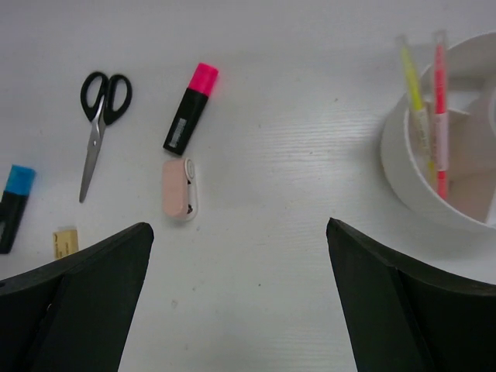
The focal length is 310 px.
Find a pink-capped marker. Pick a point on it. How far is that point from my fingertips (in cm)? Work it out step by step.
Where the fingertips would meet: at (238, 227), depth ≈ 14.9 cm
Pink-capped marker: at (204, 79), depth ≈ 33.6 cm
Forward = object depth - fingertip depth = 33.6 - 14.9 = 18.7 cm
Right of the fingertips ≈ -4.5 cm
Down from the fingertips ≈ -13.9 cm
Straight-line distance = √(forward² + right² + down²) = √(18.7² + (-4.5)² + (-13.9)²) = 23.7 cm
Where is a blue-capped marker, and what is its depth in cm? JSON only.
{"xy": [21, 177], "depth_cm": 35.6}
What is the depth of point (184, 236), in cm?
33.4
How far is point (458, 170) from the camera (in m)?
0.236
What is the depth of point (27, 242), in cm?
35.9
